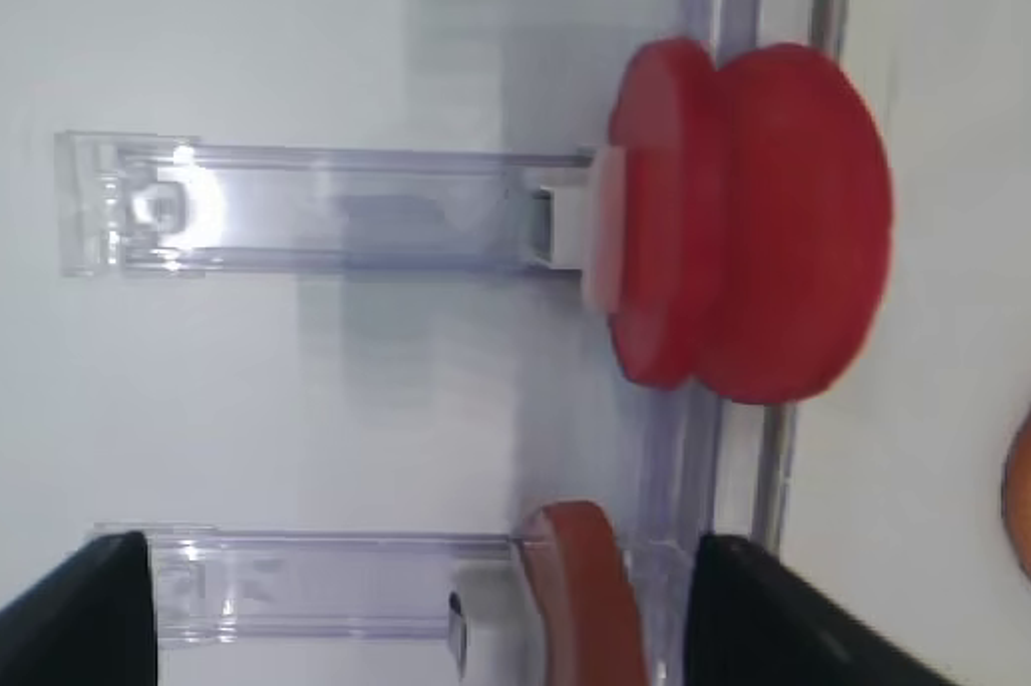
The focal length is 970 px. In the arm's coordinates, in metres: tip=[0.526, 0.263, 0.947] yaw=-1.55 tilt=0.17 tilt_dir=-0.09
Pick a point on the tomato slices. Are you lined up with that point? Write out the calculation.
Tomato slices: at (746, 220)
Where the gripper would land: (401, 328)
Error right in the picture ≈ 0.073 m
Error up in the picture ≈ 0.035 m
Picture right, in the arm's axes = (cos(yaw), sin(yaw)) = (cos(-1.55), sin(-1.55)) = (0.021, -1.000)
Picture up, in the arm's axes = (-sin(yaw), cos(yaw)) = (1.000, 0.021)
Move = error right × picture right + error up × picture up = 0.073 × (0.021, -1.000) + 0.035 × (1.000, 0.021) = (0.037, -0.072) m
New position = tip + move = (0.526, 0.263) + (0.037, -0.072) = (0.563, 0.191) m
Length of the move = √(0.037² + (-0.072)²) = 0.081 m
Lined up (within 0.02 m)? 0.081 ≥ 0.02, so no
